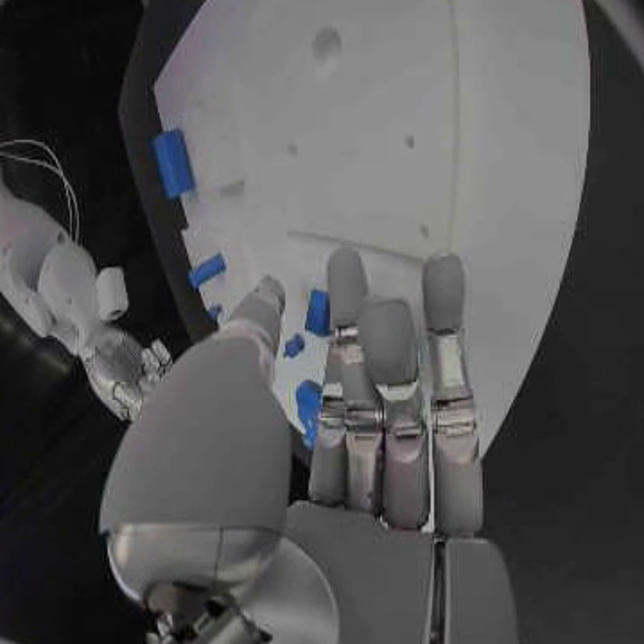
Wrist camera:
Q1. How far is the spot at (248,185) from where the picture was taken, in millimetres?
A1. It's about 174 mm away.

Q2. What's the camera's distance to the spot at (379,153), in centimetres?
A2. 9.9 cm from the camera.

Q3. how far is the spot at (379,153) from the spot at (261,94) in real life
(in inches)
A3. ~3.4 in

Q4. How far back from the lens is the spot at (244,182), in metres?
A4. Depth: 0.176 m.

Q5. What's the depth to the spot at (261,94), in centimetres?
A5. Estimated at 12.6 cm.

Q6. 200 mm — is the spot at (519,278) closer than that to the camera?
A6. yes

